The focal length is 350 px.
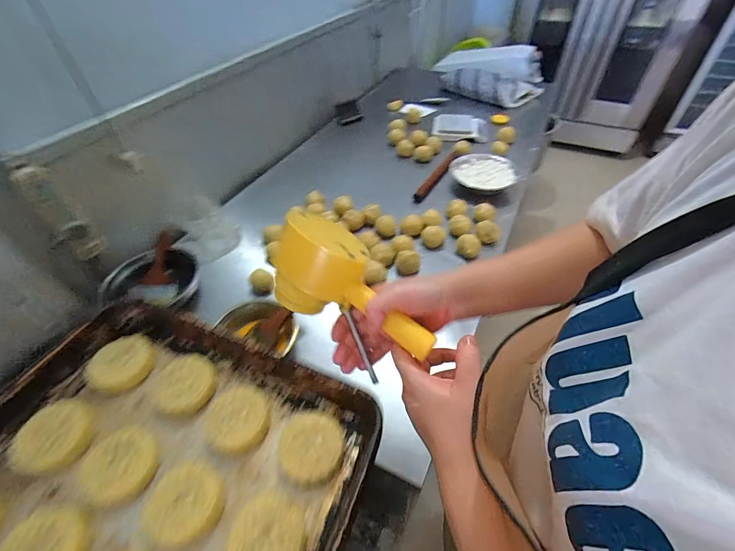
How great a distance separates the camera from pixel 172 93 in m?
0.80

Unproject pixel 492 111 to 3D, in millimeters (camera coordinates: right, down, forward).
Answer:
(475, -623, 1311)

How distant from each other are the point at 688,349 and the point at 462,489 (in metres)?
0.20

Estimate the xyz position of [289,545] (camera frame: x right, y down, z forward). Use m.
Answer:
(-0.068, 0.236, 0.301)

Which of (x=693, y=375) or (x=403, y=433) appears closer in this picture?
(x=693, y=375)

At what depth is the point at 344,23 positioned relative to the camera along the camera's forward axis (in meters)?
1.23

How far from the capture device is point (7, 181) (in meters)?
0.60

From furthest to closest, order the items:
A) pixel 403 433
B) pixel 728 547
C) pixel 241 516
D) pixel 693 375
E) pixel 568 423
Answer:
pixel 403 433, pixel 241 516, pixel 568 423, pixel 693 375, pixel 728 547

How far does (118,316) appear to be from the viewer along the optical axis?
47.2cm

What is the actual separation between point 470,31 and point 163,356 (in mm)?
2701

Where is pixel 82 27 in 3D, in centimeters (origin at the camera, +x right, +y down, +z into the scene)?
(-65.7, -57.4, 79.8)

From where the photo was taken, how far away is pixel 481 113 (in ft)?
4.21

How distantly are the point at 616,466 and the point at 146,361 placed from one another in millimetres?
473

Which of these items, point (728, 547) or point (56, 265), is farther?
point (56, 265)

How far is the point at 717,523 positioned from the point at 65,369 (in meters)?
0.60

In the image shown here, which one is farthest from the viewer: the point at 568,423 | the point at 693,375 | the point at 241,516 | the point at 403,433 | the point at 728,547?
the point at 403,433

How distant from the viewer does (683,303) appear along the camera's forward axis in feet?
0.64

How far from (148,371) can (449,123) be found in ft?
3.90

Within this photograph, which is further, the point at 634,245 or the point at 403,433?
the point at 403,433

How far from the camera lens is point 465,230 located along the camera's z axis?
0.85m

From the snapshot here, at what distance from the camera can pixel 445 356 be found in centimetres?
37.9

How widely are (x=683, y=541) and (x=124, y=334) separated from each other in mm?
575

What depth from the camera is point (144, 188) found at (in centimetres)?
79.3
